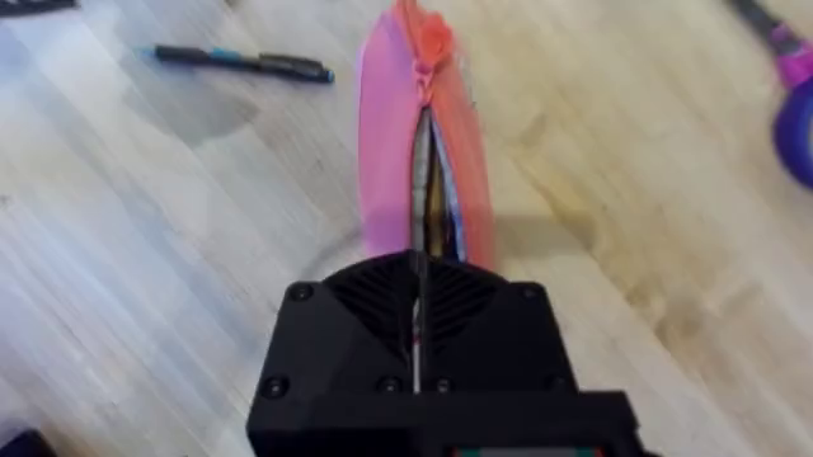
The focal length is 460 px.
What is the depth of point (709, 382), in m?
0.363
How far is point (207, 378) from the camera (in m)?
0.354
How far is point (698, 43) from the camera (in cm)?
35.9
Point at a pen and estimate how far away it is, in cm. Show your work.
Location: (297, 69)
Edges: (154, 48), (333, 73)
Size in the image = √((333 − 154)² + (73 − 48)²) = 181 px
Actual size ≈ 13.1 cm
Depth = focal length × actual size ÷ size in the image = 460 × 13.1 ÷ 181 = 33.3 cm
